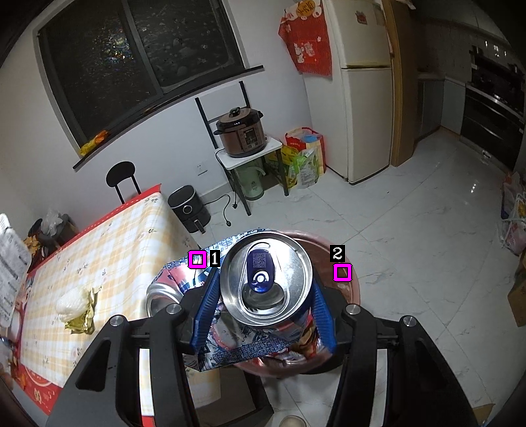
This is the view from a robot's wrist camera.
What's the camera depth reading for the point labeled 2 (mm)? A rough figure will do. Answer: 311 mm.
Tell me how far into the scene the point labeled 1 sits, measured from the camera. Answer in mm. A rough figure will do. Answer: 141 mm.
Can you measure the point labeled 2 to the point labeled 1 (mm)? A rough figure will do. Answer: 256 mm.
